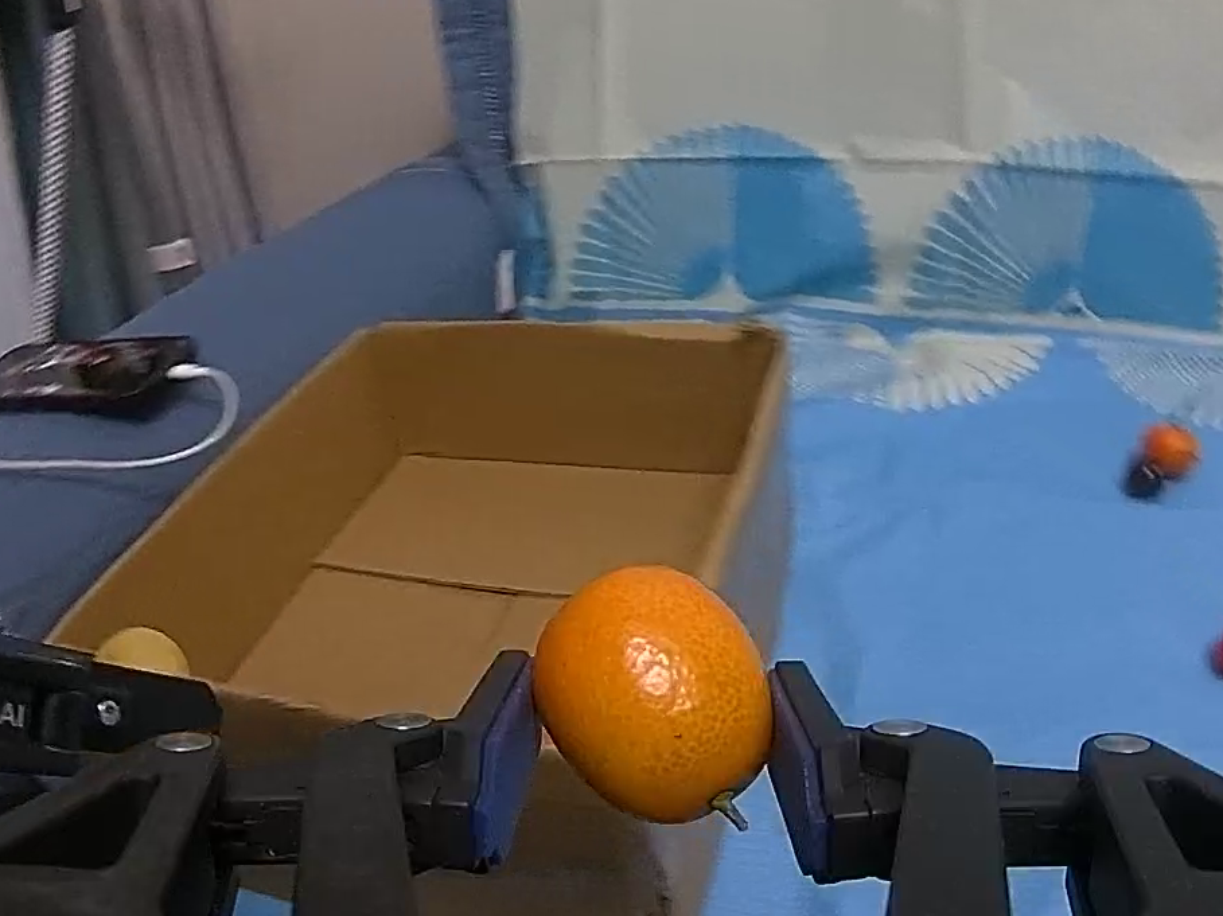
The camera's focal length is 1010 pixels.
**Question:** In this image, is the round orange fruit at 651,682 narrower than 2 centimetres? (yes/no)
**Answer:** no

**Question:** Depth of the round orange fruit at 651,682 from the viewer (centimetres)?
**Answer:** about 12.4 centimetres

